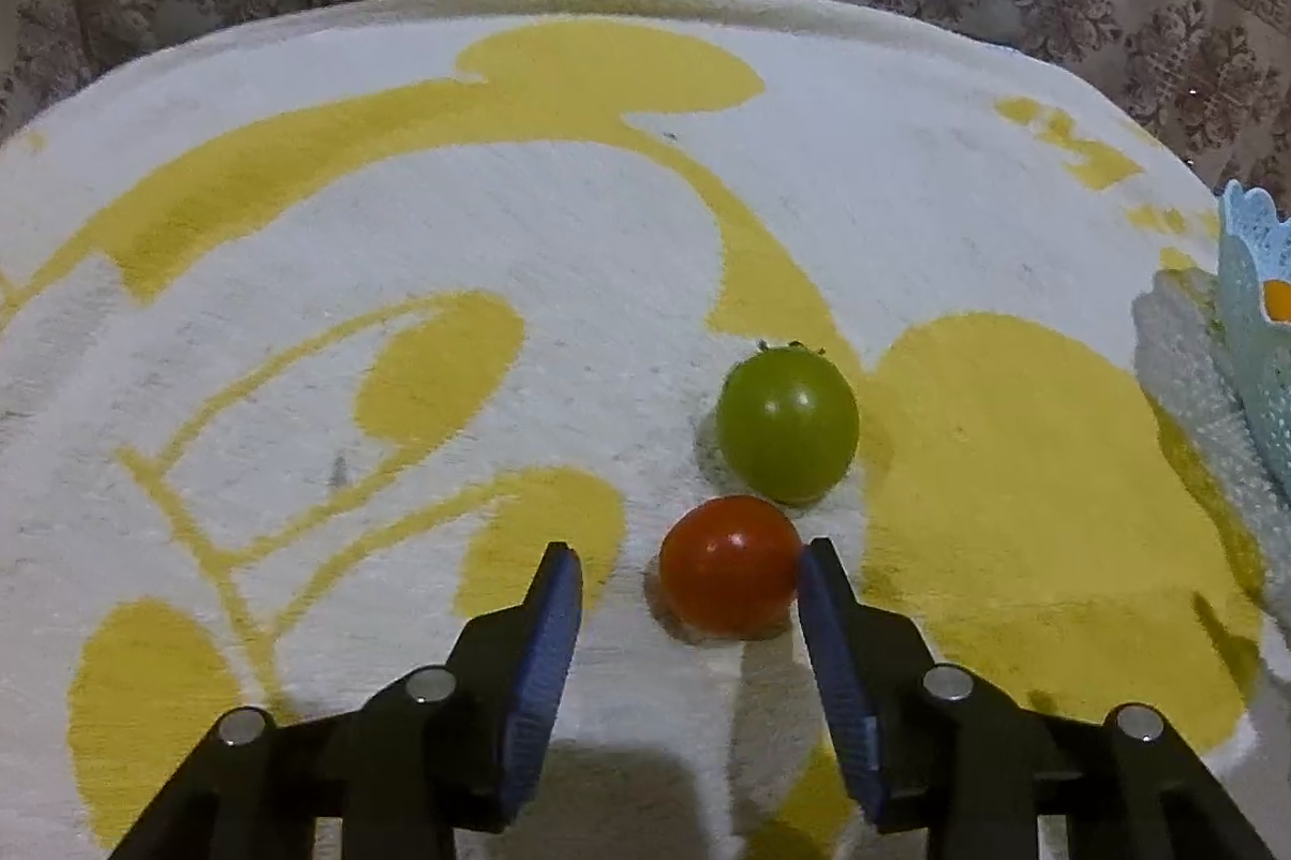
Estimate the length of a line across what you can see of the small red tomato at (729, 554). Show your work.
Real size ≈ 2.7 cm
Opposite edges: (717, 634), (739, 496)
Size in the image = √((739 − 717)² + (634 − 496)²) = 140 px
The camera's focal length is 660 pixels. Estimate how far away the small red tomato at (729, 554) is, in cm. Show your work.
Depth = focal length × real size ÷ size in the image = 660 × 2.7 ÷ 140 = 12.7 cm
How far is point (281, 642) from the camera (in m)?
0.113
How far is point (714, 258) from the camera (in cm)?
20.9
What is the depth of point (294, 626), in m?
0.116
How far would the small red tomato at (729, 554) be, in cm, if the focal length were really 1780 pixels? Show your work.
Depth = focal length × real size ÷ size in the image = 1780 × 2.7 ÷ 140 = 34.3 cm
